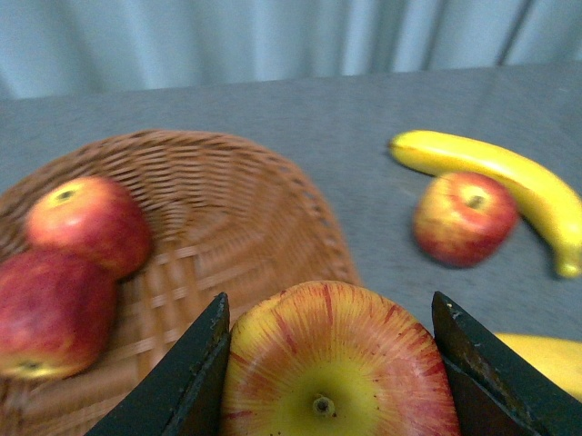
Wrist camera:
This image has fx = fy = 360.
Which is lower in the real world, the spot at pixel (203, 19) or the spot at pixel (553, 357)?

The spot at pixel (553, 357) is lower.

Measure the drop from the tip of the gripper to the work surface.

The drop is 5.9 inches.

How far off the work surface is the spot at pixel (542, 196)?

It's 1.2 inches up.

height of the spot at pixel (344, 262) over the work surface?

Its height is 2.6 inches.

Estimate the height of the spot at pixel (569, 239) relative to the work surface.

Its height is 0.9 inches.

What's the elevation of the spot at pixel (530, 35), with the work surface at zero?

Its height is 1.6 inches.

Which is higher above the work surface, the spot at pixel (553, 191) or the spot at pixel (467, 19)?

It's the spot at pixel (467, 19).

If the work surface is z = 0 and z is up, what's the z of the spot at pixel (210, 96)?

Its height is 0.0 inches.

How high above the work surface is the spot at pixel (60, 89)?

It's 0.0 inches up.

